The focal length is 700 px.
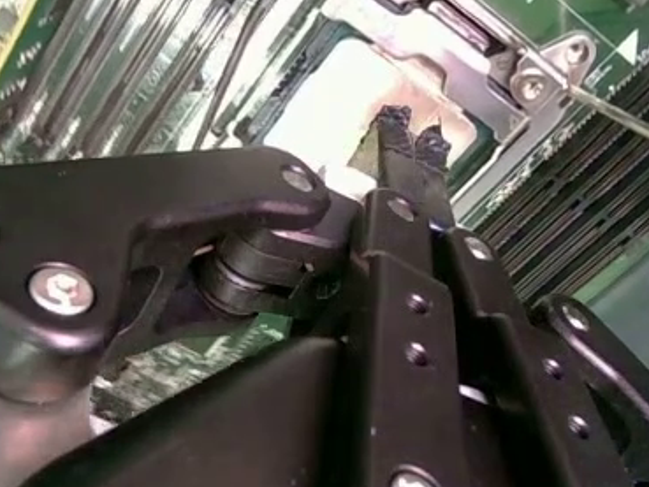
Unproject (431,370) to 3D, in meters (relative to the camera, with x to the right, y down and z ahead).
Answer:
(0.012, 0.015, 0.081)

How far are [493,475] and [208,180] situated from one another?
0.055 m

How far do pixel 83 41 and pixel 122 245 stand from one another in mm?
104

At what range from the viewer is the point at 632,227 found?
195mm

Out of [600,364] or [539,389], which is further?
[600,364]

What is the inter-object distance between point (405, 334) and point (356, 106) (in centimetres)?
9.6

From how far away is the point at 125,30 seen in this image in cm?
16.6

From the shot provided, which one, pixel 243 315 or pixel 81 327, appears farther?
pixel 243 315

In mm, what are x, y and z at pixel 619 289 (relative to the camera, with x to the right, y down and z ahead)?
(88, 14, 206)

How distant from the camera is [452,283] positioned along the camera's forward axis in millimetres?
113

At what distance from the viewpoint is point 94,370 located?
74mm

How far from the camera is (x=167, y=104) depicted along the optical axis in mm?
178

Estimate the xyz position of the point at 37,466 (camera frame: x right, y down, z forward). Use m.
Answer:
(-0.027, 0.021, 0.067)

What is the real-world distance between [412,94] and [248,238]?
0.255 ft

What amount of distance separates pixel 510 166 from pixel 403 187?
6.2 centimetres

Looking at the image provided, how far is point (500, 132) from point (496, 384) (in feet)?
0.310

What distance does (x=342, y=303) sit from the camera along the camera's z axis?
98 mm

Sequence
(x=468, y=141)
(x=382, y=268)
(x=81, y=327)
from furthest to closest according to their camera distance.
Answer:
(x=468, y=141) → (x=382, y=268) → (x=81, y=327)

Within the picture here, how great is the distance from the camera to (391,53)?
16.3 cm

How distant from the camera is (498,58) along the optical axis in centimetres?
16.8

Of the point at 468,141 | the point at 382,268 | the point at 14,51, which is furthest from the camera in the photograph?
the point at 468,141

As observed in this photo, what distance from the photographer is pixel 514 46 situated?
0.164 meters
